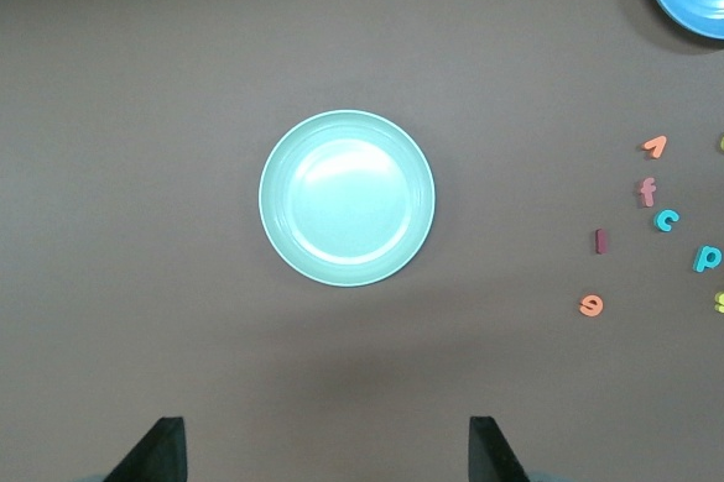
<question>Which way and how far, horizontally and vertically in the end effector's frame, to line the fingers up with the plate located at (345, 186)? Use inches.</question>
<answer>Left by 0.2in; up by 3.8in.</answer>
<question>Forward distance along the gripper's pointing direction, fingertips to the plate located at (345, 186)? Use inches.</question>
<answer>Approx. 15.8in.</answer>
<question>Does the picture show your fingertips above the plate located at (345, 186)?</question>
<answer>No.</answer>
